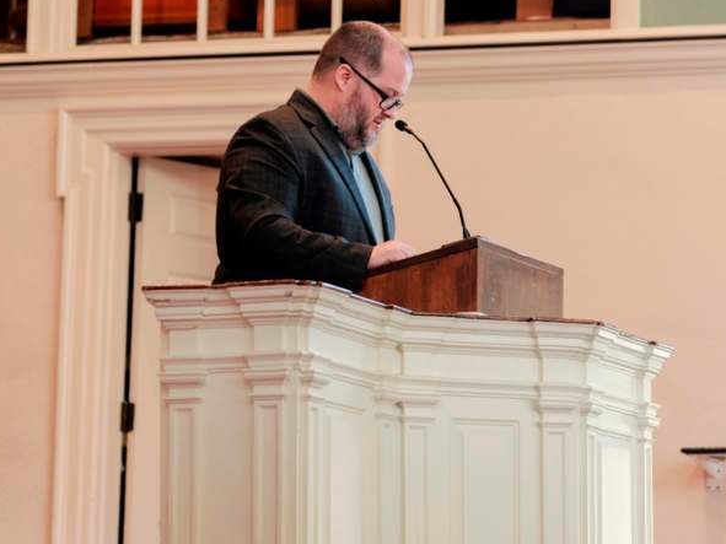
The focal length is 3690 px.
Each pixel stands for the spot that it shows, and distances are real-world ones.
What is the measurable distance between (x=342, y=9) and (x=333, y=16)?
7 cm

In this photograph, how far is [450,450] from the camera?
7939mm

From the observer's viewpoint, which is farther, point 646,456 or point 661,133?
point 661,133

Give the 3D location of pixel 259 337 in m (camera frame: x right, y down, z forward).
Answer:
(-0.21, 0.13, 7.44)

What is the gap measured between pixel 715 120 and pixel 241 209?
18.8ft

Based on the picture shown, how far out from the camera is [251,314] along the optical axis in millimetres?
7430

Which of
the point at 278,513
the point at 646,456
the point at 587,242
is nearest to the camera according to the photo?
the point at 278,513

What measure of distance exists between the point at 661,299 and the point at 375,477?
5.89m

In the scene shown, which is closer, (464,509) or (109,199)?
(464,509)

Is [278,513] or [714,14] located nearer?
[278,513]

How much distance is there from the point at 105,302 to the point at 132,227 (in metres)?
0.45

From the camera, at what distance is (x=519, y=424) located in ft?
26.3

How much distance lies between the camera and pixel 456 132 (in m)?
14.1

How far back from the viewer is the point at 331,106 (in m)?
9.10

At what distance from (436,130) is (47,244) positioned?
167 centimetres

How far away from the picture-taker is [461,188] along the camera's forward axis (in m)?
14.1

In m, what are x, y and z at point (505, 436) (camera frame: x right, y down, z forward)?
(0.31, 0.36, 7.99)

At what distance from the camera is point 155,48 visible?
48.5 ft

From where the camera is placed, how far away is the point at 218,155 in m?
15.2

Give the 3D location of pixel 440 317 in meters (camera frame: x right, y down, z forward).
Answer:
(0.17, 0.10, 7.89)

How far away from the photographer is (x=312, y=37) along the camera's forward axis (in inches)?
572

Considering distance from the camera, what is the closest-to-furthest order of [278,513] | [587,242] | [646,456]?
1. [278,513]
2. [646,456]
3. [587,242]

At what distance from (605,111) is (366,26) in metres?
4.92
